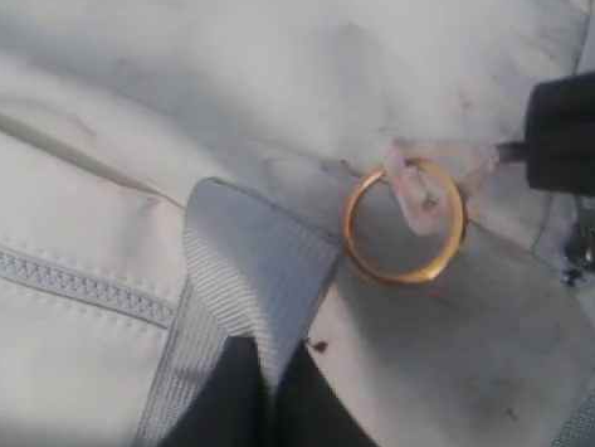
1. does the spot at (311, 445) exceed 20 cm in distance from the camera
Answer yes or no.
No.
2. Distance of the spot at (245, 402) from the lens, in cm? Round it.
9 cm.
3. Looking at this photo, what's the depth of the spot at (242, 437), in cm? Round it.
8 cm.
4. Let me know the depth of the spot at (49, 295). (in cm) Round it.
19 cm.
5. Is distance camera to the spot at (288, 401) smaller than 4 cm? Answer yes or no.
No.
